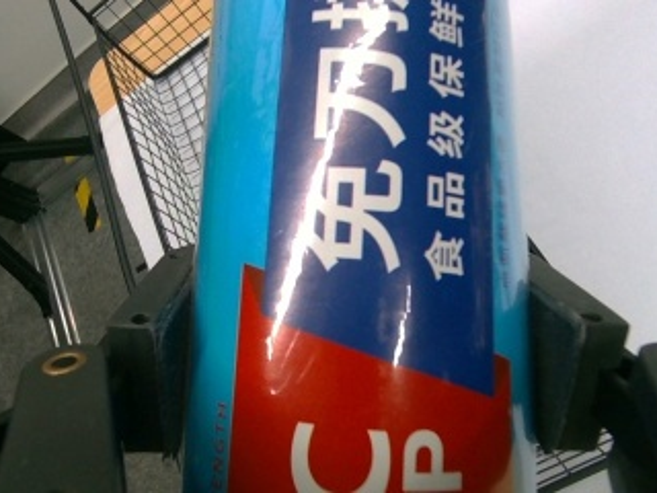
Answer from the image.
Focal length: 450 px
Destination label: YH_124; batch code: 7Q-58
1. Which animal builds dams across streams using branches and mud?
The beaver
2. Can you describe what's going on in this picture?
A dark gripper is holding a shiny package with printed Chinese characters, with a black wire basket and a white surface behind it.
3. The surface at 241,411 or the surface at 610,194, which one's closer?
the surface at 241,411
4. At what distance from the camera does the point at 376,206 appear?
6.3cm
5. How far does the surface at 337,222 lie from the point of view of this shot?
6.3cm
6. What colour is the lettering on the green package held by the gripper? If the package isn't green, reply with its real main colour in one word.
Blue
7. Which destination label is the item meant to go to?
The item should go to YH_124.
8. Estimate the distance between the camera and the surface at 220,381.
6.6cm
